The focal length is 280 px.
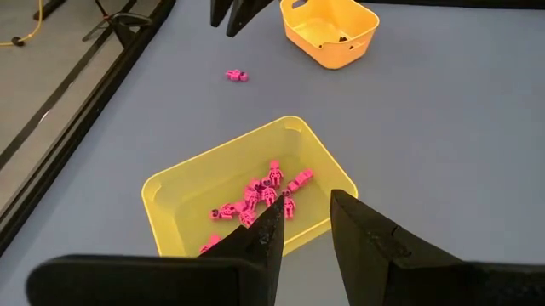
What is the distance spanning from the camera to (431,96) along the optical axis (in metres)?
0.406

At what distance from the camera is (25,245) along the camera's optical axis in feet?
1.033

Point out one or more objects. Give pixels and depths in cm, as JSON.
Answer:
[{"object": "yellow tray", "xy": [170, 184], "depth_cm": 29.8}]

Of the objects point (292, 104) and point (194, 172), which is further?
point (292, 104)

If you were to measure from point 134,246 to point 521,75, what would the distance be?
1.953ft

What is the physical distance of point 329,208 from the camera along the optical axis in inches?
12.53

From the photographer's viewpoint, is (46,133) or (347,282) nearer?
(347,282)

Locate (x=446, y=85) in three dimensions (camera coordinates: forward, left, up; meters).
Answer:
(0.417, -0.262, 0.107)

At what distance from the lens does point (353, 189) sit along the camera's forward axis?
26.3cm

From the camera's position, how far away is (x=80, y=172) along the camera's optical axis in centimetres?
36.6

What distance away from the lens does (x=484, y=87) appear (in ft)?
1.347

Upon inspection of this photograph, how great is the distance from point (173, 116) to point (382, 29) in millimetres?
399

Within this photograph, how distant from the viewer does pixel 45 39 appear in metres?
2.030

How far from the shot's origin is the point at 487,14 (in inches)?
20.07

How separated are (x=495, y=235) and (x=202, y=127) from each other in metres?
0.379

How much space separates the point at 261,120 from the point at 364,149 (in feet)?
0.481

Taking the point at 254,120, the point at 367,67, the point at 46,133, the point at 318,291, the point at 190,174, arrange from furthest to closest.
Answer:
the point at 46,133 > the point at 367,67 > the point at 254,120 > the point at 190,174 > the point at 318,291

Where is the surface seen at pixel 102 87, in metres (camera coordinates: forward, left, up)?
(0.434, 0.274, 0.108)
